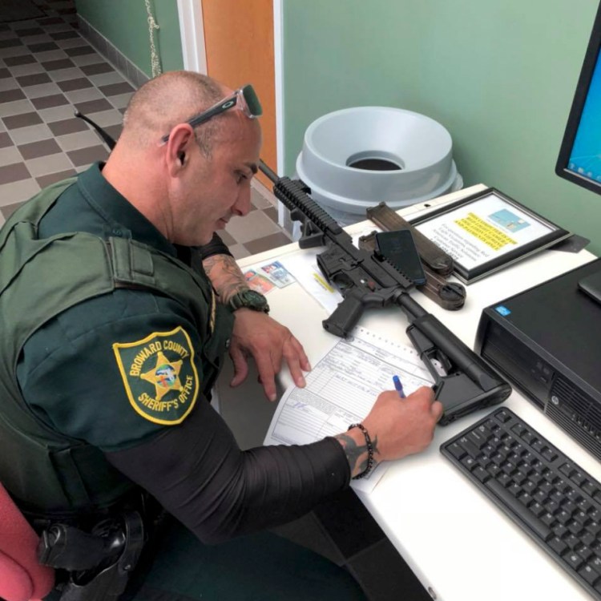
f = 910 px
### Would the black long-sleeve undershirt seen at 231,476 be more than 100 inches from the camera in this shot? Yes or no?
no

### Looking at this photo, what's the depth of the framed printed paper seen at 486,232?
152.0 centimetres

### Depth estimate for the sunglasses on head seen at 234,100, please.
114.0 centimetres

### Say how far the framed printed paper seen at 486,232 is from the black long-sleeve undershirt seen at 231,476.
66.6 centimetres

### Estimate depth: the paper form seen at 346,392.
126.3 centimetres

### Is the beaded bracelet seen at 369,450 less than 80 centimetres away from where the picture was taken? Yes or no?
no

